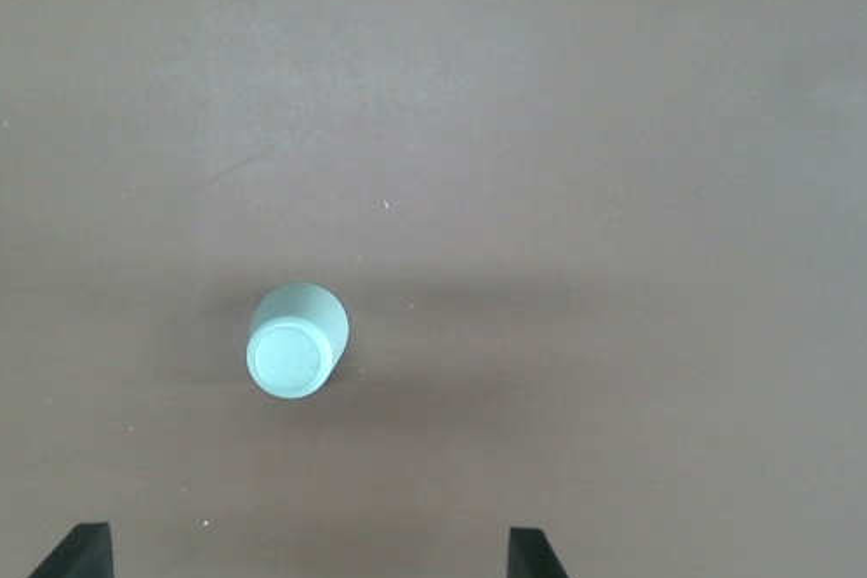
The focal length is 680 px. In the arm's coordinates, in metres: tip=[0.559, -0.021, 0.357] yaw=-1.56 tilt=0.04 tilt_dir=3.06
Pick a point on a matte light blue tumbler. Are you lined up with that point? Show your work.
Matte light blue tumbler: at (297, 327)
Spot straight below the gripper: (345, 306)
Gap right in the image: about -0.029 m
Gap up in the image: about 0.000 m
Image right, in the arm's axes = (cos(yaw), sin(yaw)) = (cos(-1.56), sin(-1.56)) = (0.011, -1.000)
Image up, in the arm's axes = (-sin(yaw), cos(yaw)) = (1.000, 0.011)
Move = gap right * image right + gap up * image up = -0.029 * (0.011, -1.000) + 0.000 * (1.000, 0.011) = (0.000, 0.029) m
Target = tip + move = (0.559, -0.021) + (0.000, 0.029) = (0.559, 0.008) m
Length of the move = sqrt(0.000^2 + 0.029^2) = 0.029 m
Lined up (within 0.02 m)? 0.029 >= 0.02, so no
